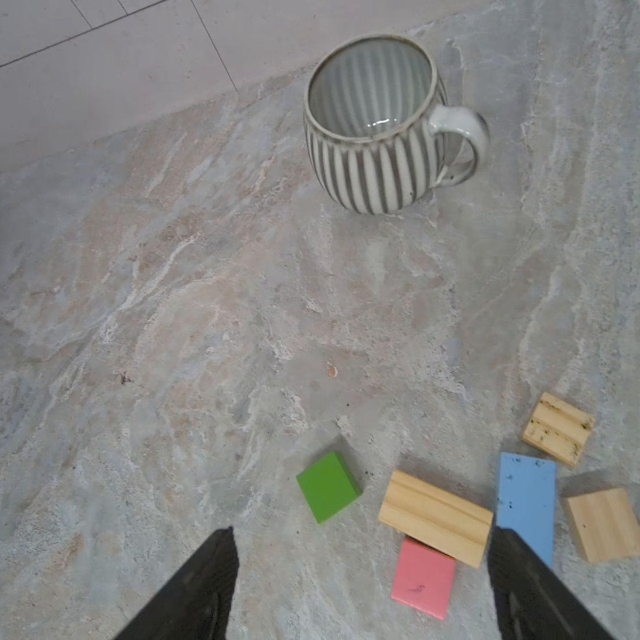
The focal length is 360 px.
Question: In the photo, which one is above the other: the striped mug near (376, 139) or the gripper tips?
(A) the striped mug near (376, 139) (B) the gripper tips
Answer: (A)

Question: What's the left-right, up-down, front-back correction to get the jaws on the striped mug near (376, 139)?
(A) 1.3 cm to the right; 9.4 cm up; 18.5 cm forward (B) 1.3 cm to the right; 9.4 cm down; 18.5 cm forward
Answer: (A)

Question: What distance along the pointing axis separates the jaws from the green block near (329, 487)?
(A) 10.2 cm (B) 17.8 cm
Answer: (A)

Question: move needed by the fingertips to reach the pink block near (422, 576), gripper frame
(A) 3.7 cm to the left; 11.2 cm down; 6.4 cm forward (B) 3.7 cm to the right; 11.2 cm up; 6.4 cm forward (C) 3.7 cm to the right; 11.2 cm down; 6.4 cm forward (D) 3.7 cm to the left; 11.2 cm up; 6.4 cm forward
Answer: (C)

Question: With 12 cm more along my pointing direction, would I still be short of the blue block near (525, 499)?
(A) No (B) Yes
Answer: (A)

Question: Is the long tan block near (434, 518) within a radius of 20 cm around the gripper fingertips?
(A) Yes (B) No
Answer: (A)

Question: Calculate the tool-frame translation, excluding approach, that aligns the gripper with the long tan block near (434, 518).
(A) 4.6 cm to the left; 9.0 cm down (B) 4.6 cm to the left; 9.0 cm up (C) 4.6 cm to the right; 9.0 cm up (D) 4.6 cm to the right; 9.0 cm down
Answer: (D)

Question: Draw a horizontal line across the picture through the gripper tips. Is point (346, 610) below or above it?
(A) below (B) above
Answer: (A)

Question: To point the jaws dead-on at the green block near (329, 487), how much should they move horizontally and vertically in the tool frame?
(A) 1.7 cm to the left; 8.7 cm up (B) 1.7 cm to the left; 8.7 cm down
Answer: (B)

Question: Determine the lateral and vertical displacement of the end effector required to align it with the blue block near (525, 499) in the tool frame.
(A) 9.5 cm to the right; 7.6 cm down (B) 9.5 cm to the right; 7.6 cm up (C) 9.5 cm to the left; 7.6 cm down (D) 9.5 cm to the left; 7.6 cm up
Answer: (A)

